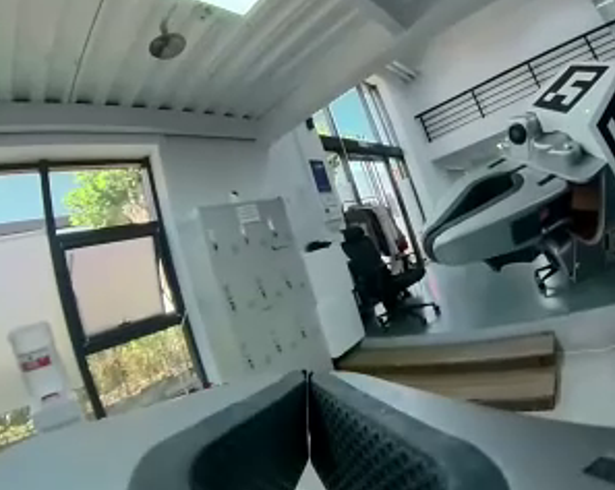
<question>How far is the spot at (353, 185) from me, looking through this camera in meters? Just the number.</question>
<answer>5.94</answer>
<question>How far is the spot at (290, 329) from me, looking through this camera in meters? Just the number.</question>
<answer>3.02</answer>
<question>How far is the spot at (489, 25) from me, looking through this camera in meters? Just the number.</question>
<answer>6.64</answer>
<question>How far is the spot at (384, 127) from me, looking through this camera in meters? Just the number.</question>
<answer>7.73</answer>
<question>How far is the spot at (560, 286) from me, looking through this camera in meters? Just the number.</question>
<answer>2.90</answer>
